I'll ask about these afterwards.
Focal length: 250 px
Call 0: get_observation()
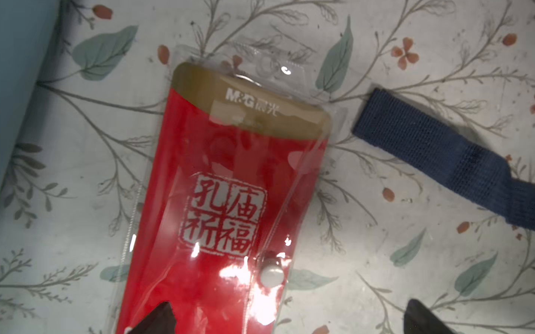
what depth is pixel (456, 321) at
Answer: approximately 14.1 centimeters
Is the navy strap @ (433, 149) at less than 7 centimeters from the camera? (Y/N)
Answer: N
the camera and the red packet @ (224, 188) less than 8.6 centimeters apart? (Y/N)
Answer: N
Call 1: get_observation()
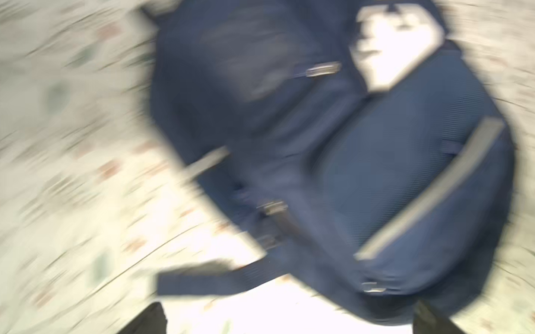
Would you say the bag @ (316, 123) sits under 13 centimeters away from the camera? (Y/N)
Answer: N
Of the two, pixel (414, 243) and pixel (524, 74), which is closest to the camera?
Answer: pixel (414, 243)
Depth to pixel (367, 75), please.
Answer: approximately 25.6 centimeters
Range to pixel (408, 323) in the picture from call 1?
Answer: approximately 24.7 centimeters
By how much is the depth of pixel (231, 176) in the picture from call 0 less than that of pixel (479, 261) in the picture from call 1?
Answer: 13.3 centimeters
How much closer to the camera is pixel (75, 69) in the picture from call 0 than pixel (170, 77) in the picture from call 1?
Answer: 12.3 centimeters
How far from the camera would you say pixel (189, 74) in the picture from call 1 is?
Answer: approximately 24.3 centimeters
